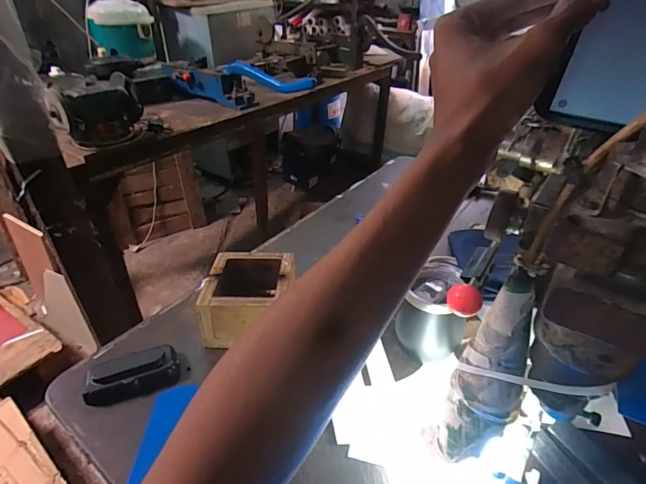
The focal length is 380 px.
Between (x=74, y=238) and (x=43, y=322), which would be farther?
(x=43, y=322)

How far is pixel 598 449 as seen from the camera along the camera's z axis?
41.2cm

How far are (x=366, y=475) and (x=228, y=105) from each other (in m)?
1.520

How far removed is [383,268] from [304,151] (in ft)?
7.744

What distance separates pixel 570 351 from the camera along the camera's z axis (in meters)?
0.223

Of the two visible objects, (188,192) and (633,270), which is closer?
(633,270)

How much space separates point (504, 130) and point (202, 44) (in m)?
2.473

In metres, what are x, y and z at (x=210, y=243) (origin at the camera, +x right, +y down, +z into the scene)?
(-0.665, 0.008, 2.230)

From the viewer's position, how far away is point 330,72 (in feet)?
6.783

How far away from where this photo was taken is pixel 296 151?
8.129 feet

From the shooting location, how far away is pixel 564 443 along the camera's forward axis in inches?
16.34

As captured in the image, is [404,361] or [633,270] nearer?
[633,270]

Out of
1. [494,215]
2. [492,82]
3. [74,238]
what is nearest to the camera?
[492,82]

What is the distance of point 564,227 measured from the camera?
0.174 meters

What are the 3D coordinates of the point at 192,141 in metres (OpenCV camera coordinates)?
(-0.487, -0.375, 1.409)

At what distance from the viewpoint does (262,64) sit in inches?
81.34

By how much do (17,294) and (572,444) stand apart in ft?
7.391

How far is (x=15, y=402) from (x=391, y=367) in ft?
4.574

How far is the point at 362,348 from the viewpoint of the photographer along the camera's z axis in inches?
8.12

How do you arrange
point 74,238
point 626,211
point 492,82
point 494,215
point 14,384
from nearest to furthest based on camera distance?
point 626,211, point 492,82, point 494,215, point 74,238, point 14,384

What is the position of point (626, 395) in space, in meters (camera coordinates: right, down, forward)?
(0.363, 0.184, 0.454)

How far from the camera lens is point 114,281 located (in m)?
1.197

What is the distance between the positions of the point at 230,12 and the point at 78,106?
4.880 feet
